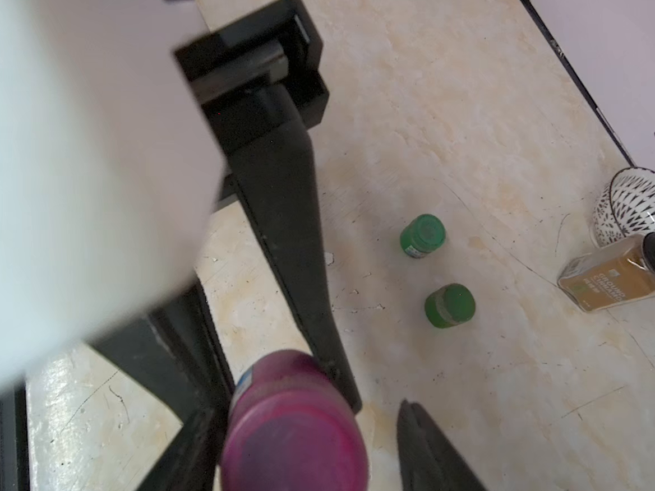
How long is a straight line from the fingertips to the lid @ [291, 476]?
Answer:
~1.4 cm.
